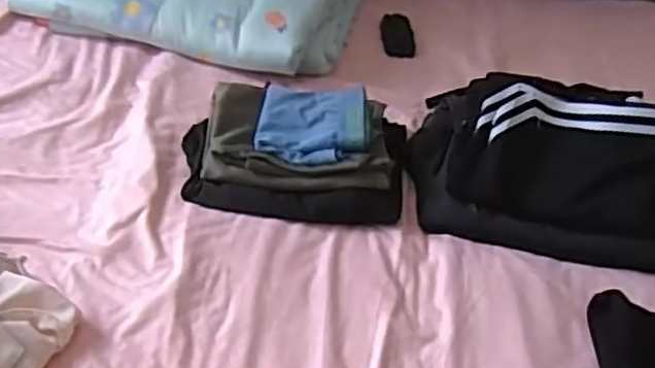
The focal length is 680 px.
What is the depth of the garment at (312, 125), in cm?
88.5
